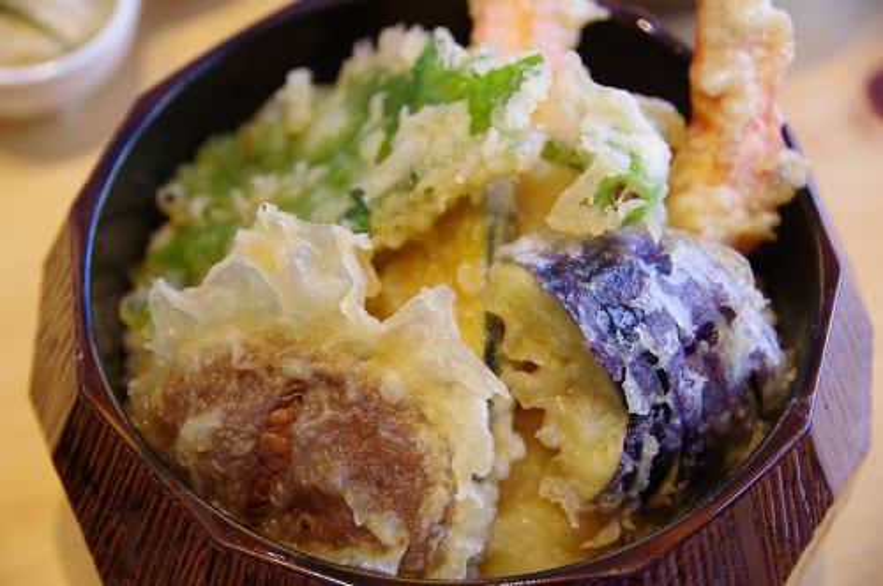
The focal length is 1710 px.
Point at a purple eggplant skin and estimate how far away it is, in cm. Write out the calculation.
Location: (664, 348)
Opposite edges: (611, 232), (721, 458)
Apparent span = sqrt((721 - 611)^2 + (458 - 232)^2) = 251 px
Actual span ≈ 4.6 cm
Depth = focal length * actual span / apparent span = 1710 * 4.6 / 251 = 31.3 cm
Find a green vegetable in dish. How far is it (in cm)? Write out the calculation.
Location: (354, 149)
Opposite edges: (138, 272), (544, 75)
Apparent span = sqrt((544 - 138)^2 + (272 - 75)^2) = 451 px
Actual span ≈ 9.5 cm
Depth = focal length * actual span / apparent span = 1710 * 9.5 / 451 = 36.0 cm
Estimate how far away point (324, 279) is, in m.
0.31
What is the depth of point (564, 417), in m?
0.30
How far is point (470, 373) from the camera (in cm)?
29.6
